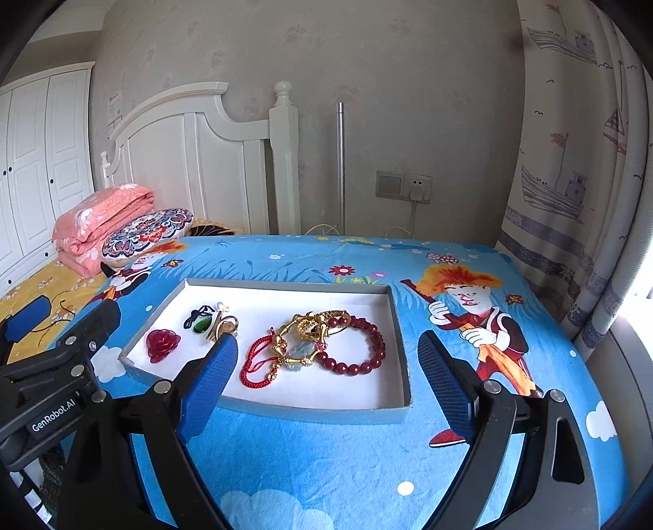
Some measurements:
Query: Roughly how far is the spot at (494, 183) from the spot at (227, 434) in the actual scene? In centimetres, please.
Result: 86.7 cm.
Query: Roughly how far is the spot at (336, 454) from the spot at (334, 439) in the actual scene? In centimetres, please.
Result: 1.4 cm.
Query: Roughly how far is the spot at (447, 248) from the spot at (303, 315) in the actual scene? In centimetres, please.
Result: 34.6 cm.
